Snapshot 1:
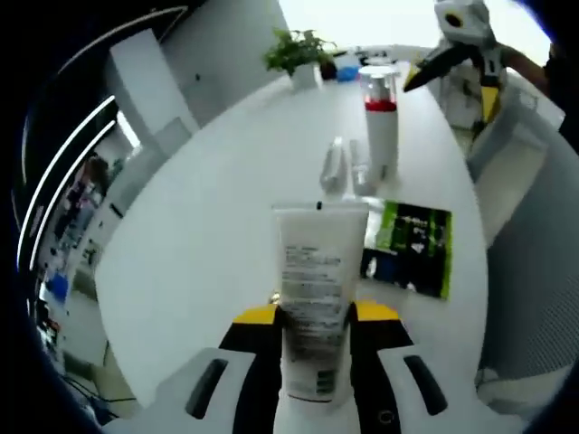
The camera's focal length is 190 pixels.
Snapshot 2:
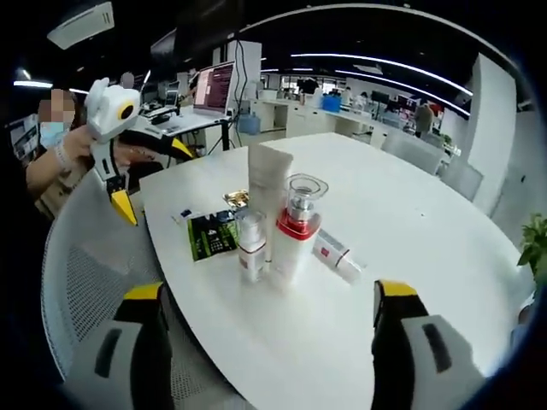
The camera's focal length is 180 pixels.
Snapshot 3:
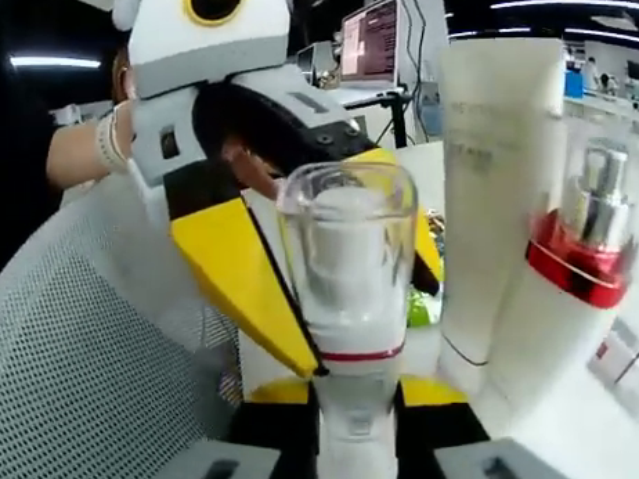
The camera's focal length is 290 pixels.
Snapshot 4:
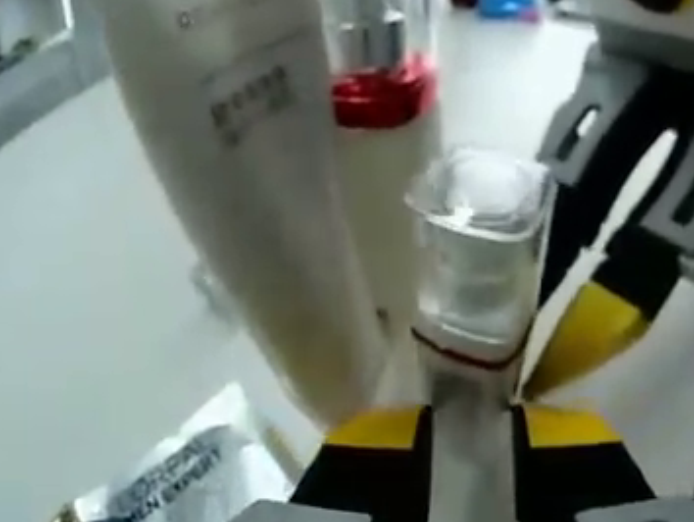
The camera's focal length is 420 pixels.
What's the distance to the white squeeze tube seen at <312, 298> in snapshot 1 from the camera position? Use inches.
Roughly 3.9 inches
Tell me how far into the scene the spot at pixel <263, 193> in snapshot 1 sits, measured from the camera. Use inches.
Roughly 13.0 inches
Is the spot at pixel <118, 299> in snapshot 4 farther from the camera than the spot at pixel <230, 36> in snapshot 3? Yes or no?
Yes
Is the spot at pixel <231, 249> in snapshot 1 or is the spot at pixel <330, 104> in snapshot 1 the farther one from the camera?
The spot at pixel <330, 104> in snapshot 1
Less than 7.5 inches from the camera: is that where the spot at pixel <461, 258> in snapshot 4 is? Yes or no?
Yes
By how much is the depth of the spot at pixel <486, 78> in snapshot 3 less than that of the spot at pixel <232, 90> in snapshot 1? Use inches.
79.2 inches
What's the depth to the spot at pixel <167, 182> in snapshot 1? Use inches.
Roughly 22.0 inches
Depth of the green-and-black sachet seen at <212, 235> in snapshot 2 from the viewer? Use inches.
Roughly 12.4 inches
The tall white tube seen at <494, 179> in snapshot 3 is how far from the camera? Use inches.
Roughly 3.5 inches
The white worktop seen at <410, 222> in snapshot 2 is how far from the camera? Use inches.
Roughly 14.7 inches
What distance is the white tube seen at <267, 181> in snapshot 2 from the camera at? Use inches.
Roughly 7.2 inches
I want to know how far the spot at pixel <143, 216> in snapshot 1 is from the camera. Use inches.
Roughly 18.7 inches
